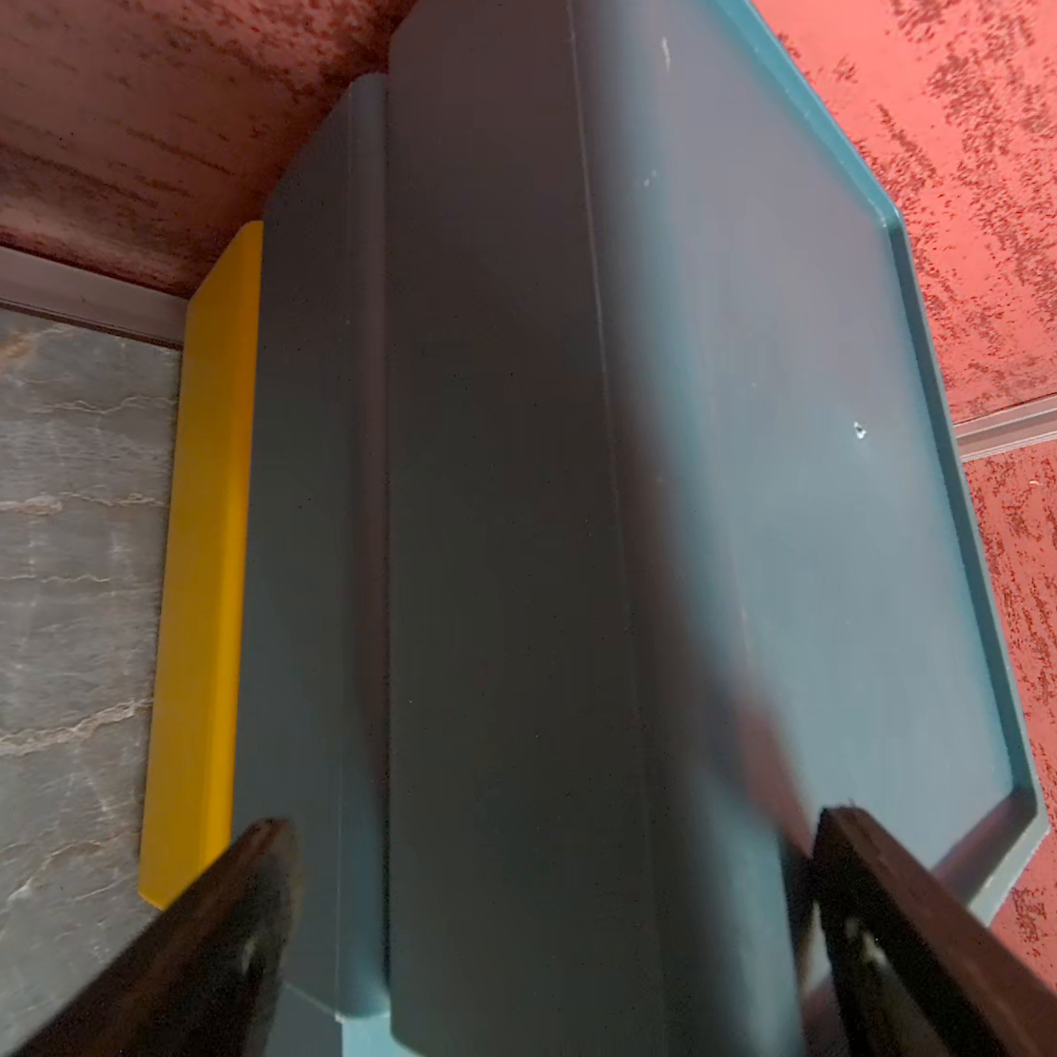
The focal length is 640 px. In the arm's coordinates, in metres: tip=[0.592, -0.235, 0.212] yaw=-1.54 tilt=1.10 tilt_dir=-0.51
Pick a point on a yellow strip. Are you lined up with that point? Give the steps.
Yellow strip: at (204, 558)
Where the gripper would land if lowered vertically: (557, 843)
Error right in the picture ≈ -0.014 m
Error up in the picture ≈ 0.067 m
Picture right, in the arm's axes = (cos(yaw), sin(yaw)) = (cos(-1.54), sin(-1.54)) = (0.031, -1.000)
Picture up, in the arm's axes = (-sin(yaw), cos(yaw)) = (1.000, 0.031)
Move = error right × picture right + error up × picture up = -0.014 × (0.031, -1.000) + 0.067 × (1.000, 0.031) = (0.067, 0.016) m
Goal = tip + move = (0.592, -0.235) + (0.067, 0.016) = (0.659, -0.219) m
Length of the move = √(0.067² + 0.016²) = 0.069 m
Lined up (within 0.02 m)? 0.069 ≥ 0.02, so no
